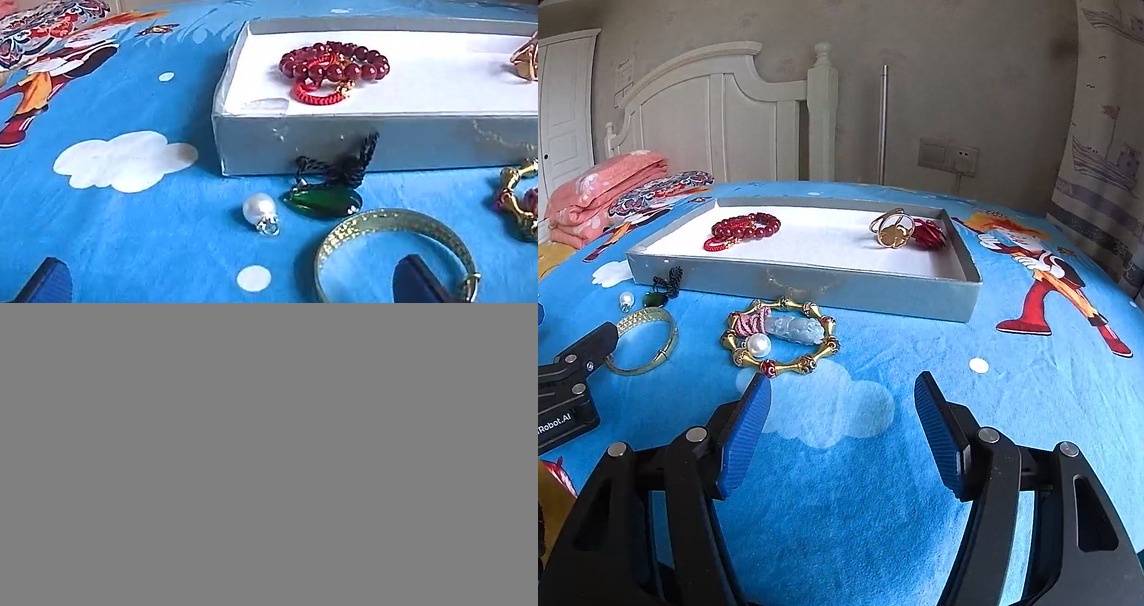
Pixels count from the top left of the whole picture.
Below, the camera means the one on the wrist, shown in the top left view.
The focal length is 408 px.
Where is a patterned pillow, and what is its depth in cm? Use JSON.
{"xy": [24, 40], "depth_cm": 63.7}
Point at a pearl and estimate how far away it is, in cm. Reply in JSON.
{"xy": [259, 209], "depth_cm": 16.6}
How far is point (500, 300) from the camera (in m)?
0.12
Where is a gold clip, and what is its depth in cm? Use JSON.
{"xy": [535, 56], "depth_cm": 25.4}
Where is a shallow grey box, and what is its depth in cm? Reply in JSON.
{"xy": [439, 139], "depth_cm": 17.4}
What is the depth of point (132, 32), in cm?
44.6
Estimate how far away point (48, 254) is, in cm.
16.8
